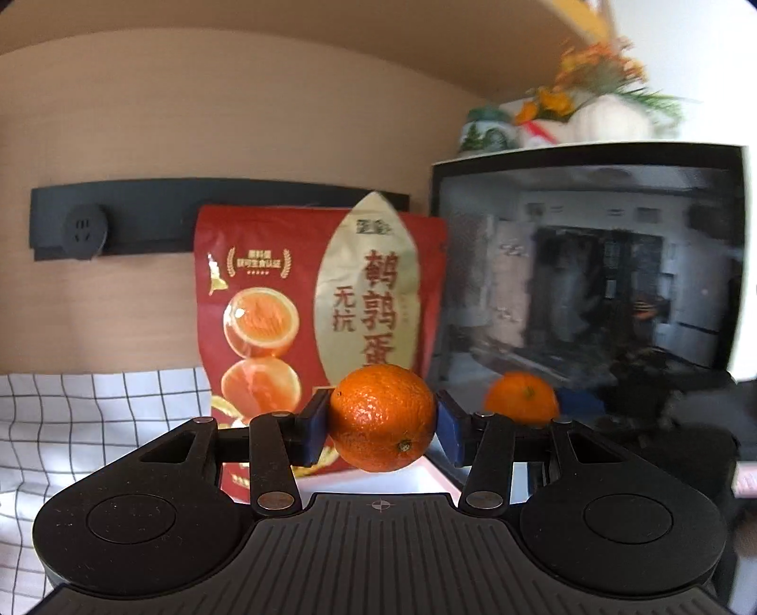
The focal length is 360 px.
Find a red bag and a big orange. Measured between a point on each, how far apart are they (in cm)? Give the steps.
Red bag: at (306, 295), depth ≈ 34.7 cm
Big orange: at (382, 413), depth ≈ 12.0 cm
Difference across the image ≈ 9.0 cm
Depth difference = 34.7 − 12.0 = 22.7 cm
Total distance = √(difference across the image² + depth difference²) = √(9.0² + 22.7²) = 24.4 cm
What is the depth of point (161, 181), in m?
0.320
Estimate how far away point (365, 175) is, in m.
0.442
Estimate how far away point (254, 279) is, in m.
0.336
